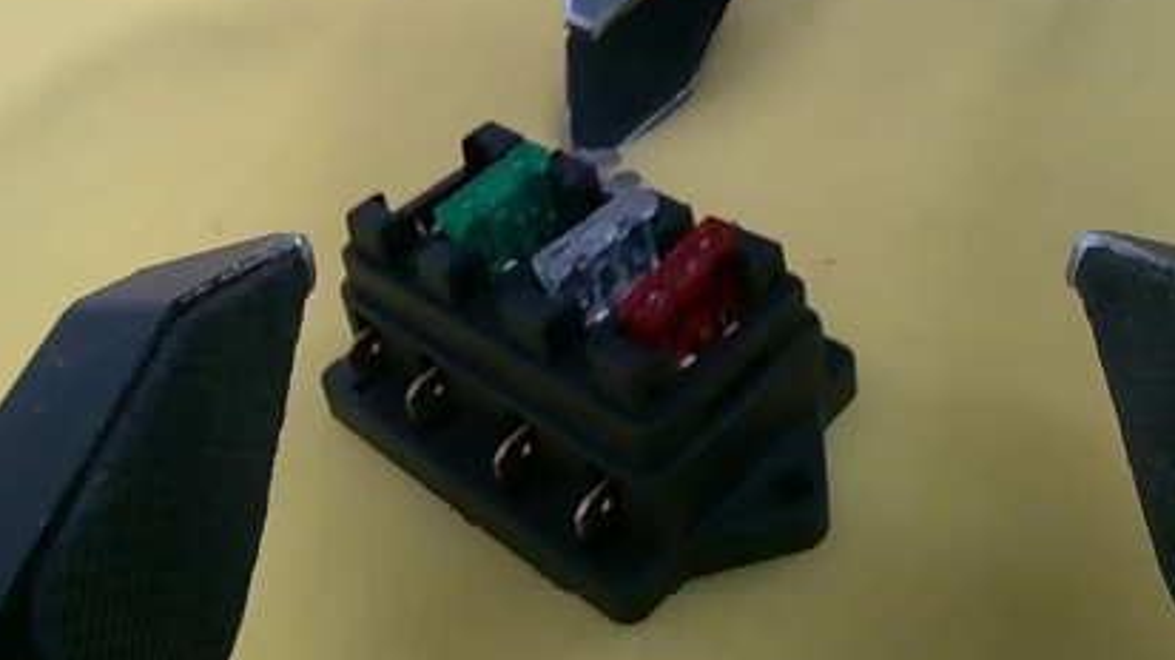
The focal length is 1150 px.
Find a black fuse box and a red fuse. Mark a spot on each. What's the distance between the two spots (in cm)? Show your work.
Black fuse box: pixel (633, 439), depth ≈ 13.3 cm
Red fuse: pixel (684, 305), depth ≈ 13.8 cm
Gap across the image ≈ 1.6 cm
Depth gap = 13.8 - 13.3 = 0.5 cm
Straight-line distance = √(gap across the image² + depth gap²) = √(1.6² + 0.5²) = 1.7 cm
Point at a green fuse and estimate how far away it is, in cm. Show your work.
Location: (502, 214)
Opposite edges: (465, 244), (547, 182)
Size in the image = √((547 - 465)² + (244 - 182)²) = 103 px
Physical size ≈ 1.4 cm
Distance from the camera = focal length · physical size / size in the image = 1150 · 1.4 / 103 = 15.6 cm
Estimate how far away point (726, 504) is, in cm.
14.3
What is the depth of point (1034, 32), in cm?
23.5
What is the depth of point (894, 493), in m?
0.148
